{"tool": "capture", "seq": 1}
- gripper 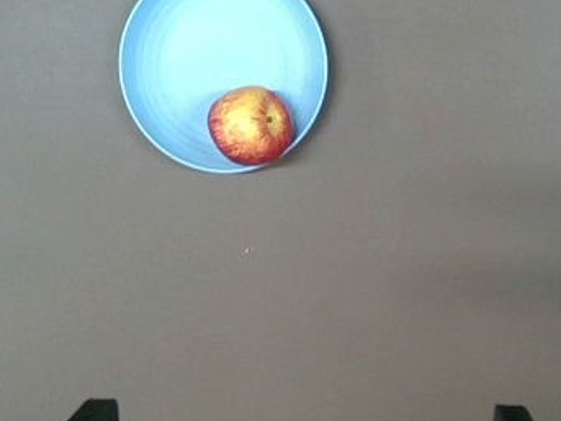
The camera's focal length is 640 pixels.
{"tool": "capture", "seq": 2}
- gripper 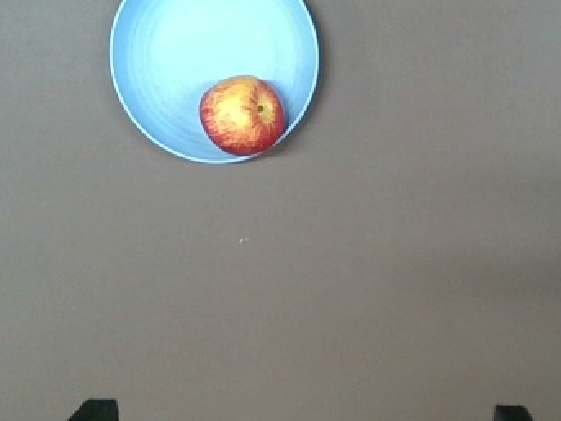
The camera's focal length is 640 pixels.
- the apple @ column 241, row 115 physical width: 7.2 cm.
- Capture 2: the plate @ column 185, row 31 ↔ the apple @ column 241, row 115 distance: 11.3 cm.
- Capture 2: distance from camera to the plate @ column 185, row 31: 61.2 cm.
